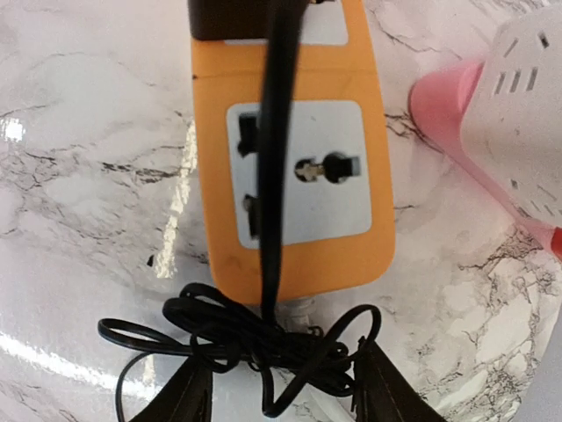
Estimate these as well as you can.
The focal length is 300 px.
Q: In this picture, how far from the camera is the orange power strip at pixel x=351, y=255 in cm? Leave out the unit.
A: 7.4
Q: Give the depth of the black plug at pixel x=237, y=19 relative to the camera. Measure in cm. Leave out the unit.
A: 6.2
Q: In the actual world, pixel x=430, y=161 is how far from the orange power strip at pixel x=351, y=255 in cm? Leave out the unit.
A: 6.8
